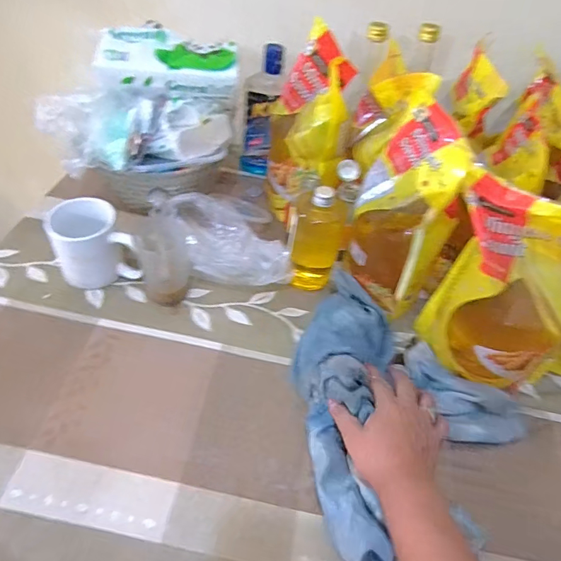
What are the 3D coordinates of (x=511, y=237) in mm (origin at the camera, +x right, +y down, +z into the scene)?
(241, -45, 461)

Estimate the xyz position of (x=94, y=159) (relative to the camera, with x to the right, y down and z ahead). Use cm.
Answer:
(-24.3, -15.9, 58.0)

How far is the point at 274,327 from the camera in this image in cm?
60.2

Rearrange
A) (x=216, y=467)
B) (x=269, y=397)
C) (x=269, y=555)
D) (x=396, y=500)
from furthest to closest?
(x=269, y=397)
(x=216, y=467)
(x=269, y=555)
(x=396, y=500)

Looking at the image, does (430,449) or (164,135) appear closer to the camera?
(430,449)

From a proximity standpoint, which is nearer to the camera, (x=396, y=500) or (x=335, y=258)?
(x=396, y=500)

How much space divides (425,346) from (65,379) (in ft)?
1.450

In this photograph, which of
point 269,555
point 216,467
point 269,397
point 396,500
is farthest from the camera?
point 269,397

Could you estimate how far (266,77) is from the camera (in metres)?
0.700

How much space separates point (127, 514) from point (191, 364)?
0.173m

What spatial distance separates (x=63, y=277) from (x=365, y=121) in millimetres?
494

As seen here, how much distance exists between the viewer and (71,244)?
57.0 centimetres

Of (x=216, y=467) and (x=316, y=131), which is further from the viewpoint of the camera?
(x=316, y=131)

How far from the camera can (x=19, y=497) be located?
0.446m

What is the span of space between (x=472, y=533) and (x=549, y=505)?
146mm

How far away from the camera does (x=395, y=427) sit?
0.440 metres

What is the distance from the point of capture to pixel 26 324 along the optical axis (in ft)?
1.860

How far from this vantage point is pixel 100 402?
1.689 ft

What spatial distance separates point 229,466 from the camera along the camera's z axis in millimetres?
478

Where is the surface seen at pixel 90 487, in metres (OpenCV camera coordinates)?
(-0.191, 0.208, 0.456)

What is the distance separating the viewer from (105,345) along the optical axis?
56.0 cm

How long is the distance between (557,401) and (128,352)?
21.52 inches

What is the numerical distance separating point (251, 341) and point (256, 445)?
0.140 m
